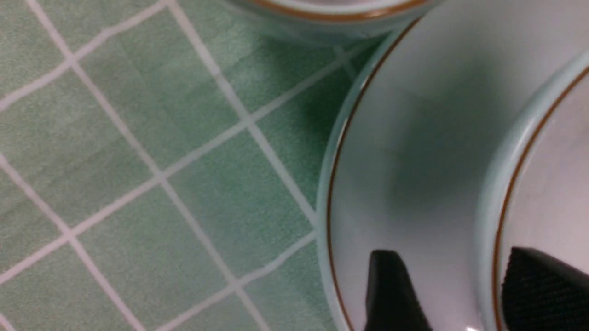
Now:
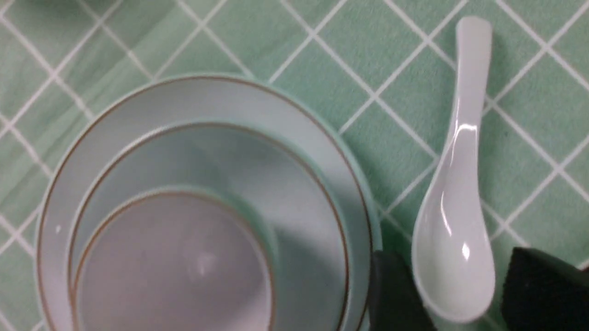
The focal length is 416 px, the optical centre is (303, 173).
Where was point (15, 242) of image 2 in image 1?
[251, 132]
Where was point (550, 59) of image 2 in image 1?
out of view
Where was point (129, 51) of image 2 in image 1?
out of view
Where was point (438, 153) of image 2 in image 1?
out of view
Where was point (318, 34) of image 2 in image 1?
out of view
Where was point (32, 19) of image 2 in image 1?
out of view
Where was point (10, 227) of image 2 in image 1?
[248, 107]
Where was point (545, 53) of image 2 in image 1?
out of view
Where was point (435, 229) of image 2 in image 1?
out of view
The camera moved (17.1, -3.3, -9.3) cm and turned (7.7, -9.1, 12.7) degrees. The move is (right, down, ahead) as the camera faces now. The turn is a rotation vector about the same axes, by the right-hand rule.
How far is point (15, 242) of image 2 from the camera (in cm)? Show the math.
Same point in image 1: (251, 132)
Lens distortion: small
With the camera's turn undone = (251, 132) rotated by (-7.7, 9.1, -12.7) degrees = (315, 193)
Parallax in x = 315 - 15 = 300 px
Pixels from centre = 315 - 303 = 12 px
Depth = (focal length * move right - pixels from centre * move ahead) / parallax = (416 * 17.1 - 12 * (-9.3)) / 300 = (7113.6 - (-111.6)) / 300 = 7225.2 / 300 = 24.1 cm
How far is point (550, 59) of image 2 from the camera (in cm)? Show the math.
Same point in image 1: out of view, so can't triangulate
Depth by eye ~ 21.5 cm
